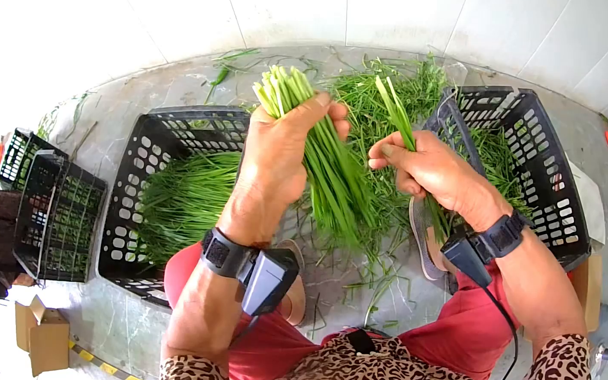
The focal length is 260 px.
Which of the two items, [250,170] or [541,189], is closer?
[250,170]

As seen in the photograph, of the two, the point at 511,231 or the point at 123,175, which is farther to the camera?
the point at 123,175

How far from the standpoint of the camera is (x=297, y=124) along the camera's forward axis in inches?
8.37

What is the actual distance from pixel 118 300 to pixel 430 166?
3.195ft

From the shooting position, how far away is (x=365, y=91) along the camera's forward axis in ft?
2.567

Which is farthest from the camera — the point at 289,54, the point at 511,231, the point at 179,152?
the point at 289,54

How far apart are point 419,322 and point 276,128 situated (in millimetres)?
642

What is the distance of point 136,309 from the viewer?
67.9 cm

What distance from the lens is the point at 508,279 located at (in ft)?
0.683

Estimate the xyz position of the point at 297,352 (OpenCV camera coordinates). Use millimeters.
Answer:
(-15, 251, 356)

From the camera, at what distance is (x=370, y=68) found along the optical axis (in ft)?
2.829

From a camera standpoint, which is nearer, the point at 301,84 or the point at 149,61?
the point at 301,84

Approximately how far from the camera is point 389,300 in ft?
2.057

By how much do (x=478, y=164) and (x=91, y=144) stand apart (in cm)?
138.7

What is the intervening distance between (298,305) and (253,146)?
459 mm

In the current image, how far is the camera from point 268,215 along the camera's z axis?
0.231 m

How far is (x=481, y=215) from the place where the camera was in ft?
0.724

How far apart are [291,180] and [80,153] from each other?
4.027ft

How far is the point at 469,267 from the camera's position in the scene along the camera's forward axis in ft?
0.773

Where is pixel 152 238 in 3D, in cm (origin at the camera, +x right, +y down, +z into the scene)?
(-43.2, 13.0, 65.2)

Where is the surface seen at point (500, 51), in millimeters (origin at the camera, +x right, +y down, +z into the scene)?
(790, -596, 751)

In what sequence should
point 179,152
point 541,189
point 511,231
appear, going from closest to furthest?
point 511,231, point 541,189, point 179,152

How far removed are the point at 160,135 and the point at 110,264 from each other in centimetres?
38.6
